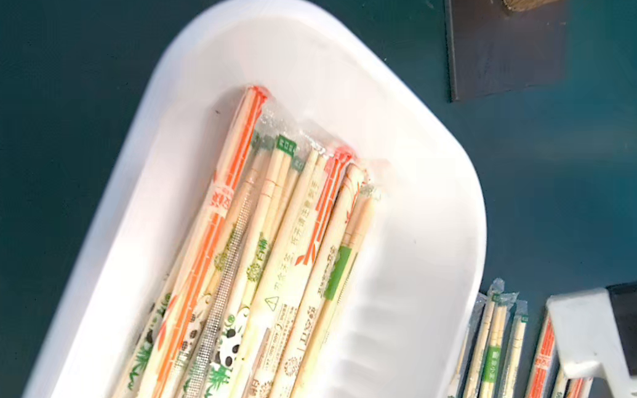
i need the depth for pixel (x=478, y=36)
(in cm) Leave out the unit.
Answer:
28.2
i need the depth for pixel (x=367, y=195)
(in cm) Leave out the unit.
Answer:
21.8
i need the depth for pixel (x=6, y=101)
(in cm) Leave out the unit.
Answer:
13.6
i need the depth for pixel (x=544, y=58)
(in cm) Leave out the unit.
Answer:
33.1
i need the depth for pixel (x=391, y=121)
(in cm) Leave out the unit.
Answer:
18.1
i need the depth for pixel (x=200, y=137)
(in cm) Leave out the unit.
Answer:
17.6
